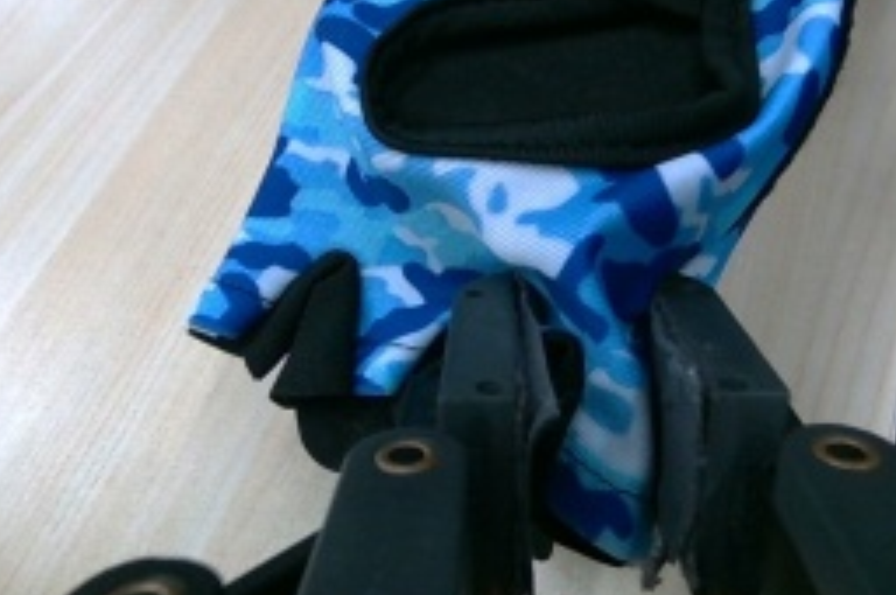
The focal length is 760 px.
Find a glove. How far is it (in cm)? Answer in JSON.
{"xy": [575, 43], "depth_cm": 9.5}
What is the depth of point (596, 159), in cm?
8.7
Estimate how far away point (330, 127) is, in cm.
10.1
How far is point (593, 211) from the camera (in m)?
0.09
